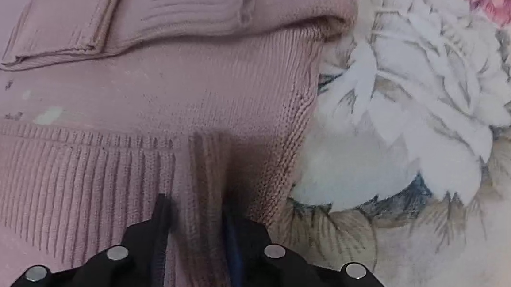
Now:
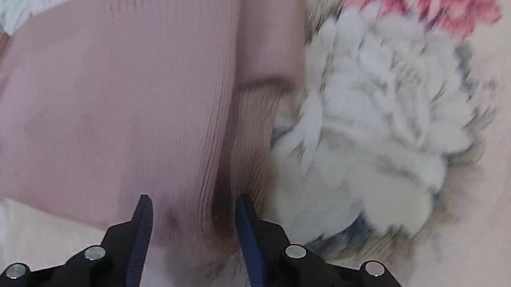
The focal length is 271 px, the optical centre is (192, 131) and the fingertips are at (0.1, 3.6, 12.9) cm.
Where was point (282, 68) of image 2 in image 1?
[335, 7]
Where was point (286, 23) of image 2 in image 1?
out of view
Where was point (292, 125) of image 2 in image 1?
[341, 71]
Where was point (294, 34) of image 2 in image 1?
out of view
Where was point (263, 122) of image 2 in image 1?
[310, 63]
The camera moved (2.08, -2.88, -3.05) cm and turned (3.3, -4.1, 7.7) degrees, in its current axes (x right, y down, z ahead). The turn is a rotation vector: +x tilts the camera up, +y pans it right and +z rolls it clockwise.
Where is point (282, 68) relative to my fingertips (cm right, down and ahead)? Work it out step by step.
Match in image 1: (335, 7)
Lens distortion: too large to triangulate
Depth ≈ 13.5 cm
Right of the camera ≈ 4.8 cm
Down from the camera ≈ -3.3 cm
From the fingertips = (right, down, depth) - fingertips = (4.8, -3.3, 13.5) - (0.1, 3.6, 12.9) = (4.7, -6.9, 0.6) cm
Between the fingers? no
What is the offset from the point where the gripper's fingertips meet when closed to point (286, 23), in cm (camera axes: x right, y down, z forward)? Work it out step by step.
Match in image 1: out of view, so can't triangulate
Depth ≈ 13.9 cm
Right of the camera ≈ 5.4 cm
Down from the camera ≈ -6.1 cm
From the fingertips = (right, down, depth) - fingertips = (5.4, -6.1, 13.9) - (0.1, 3.6, 12.9) = (5.3, -9.7, 1.0) cm
Between the fingers? no
